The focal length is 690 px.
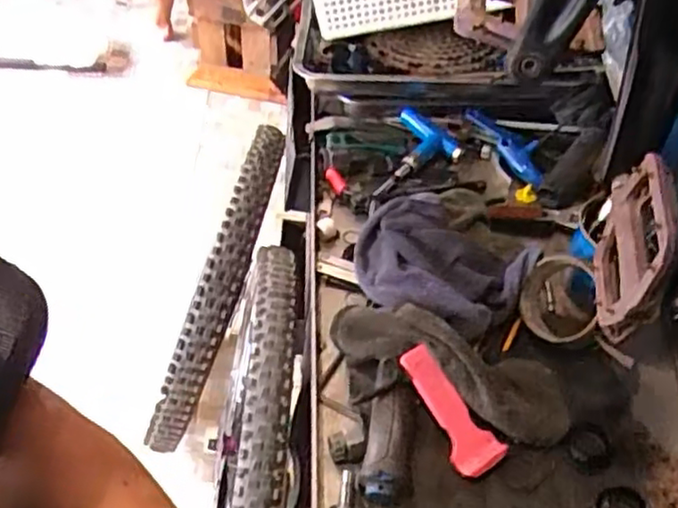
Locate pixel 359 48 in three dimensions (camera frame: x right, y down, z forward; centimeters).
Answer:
(2.9, -28.6, 96.2)

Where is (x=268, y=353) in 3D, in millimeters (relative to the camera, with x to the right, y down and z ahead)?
(-94, 132, 914)

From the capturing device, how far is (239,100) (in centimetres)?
242.1

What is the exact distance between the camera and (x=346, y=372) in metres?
0.673

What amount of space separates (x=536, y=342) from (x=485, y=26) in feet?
1.055

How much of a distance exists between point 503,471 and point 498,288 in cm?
17.7

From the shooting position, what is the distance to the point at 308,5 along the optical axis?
0.892 metres

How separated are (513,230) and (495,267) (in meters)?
0.150

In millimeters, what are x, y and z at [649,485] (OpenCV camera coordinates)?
(270, 201, 601)

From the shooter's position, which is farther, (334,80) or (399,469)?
(334,80)

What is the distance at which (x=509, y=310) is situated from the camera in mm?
685

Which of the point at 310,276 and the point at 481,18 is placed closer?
the point at 481,18

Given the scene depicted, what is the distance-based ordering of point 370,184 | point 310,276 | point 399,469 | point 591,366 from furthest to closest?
1. point 370,184
2. point 310,276
3. point 591,366
4. point 399,469

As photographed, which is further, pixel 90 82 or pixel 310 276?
pixel 90 82

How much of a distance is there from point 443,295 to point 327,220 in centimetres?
19.2

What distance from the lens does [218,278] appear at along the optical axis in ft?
3.644

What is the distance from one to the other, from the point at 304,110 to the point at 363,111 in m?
0.134

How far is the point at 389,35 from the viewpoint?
3.025 feet

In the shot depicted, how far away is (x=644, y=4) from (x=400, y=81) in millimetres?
497

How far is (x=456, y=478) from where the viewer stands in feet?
1.955

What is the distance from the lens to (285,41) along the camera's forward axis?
217.4 centimetres

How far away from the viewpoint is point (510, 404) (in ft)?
2.063

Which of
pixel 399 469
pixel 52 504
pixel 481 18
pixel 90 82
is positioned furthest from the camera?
pixel 90 82
